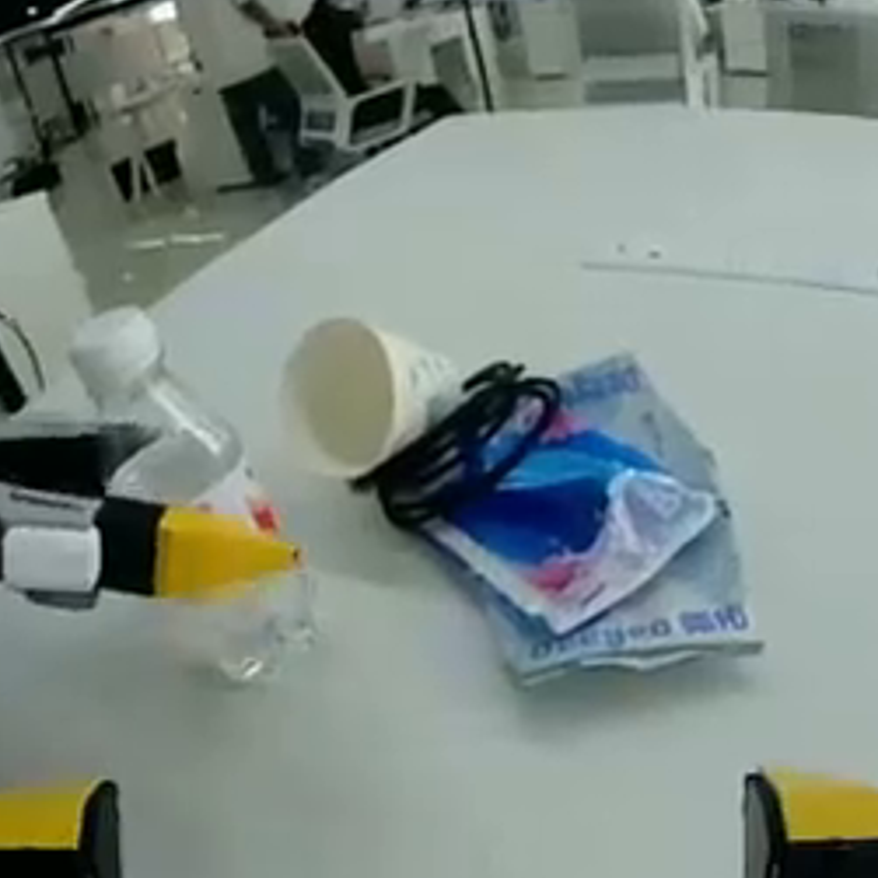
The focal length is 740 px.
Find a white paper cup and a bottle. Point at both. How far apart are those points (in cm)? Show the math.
White paper cup: at (362, 390), depth ≈ 34.6 cm
Bottle: at (253, 627), depth ≈ 30.3 cm
Offset across the image ≈ 11.3 cm
Depth offset = 34.6 - 30.3 = 4.3 cm
Total distance = √(offset across the image² + depth offset²) = √(11.3² + 4.3²) = 12.1 cm
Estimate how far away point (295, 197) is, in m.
3.705
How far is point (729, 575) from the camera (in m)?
0.297
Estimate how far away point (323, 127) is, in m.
3.137
